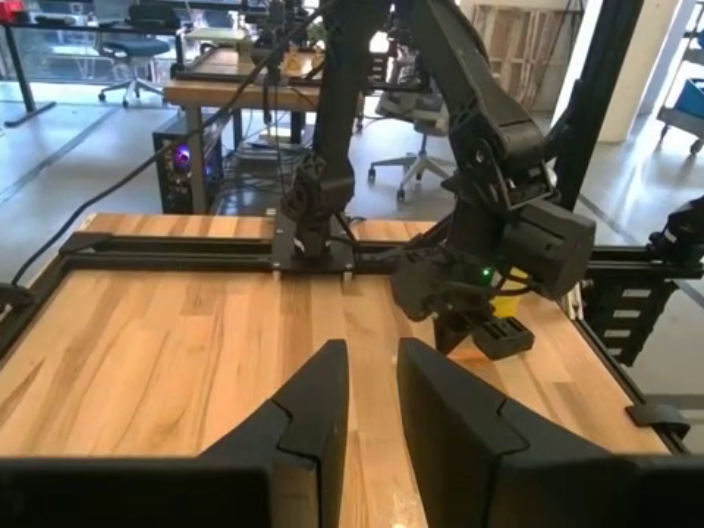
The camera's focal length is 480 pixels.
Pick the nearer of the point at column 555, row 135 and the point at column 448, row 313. The point at column 448, row 313, I think.
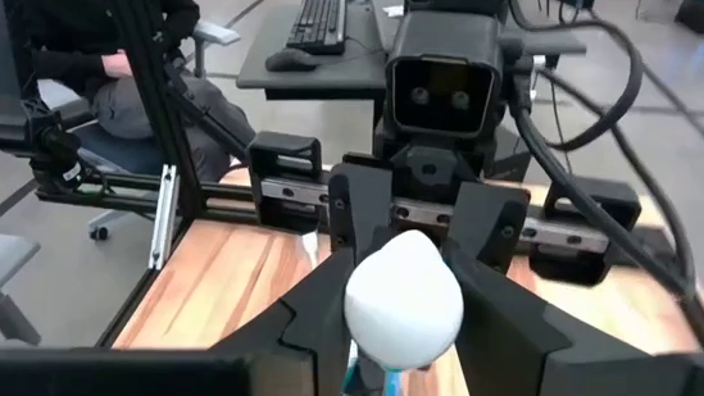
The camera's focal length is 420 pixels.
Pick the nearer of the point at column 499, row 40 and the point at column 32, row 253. The point at column 499, row 40, I think.
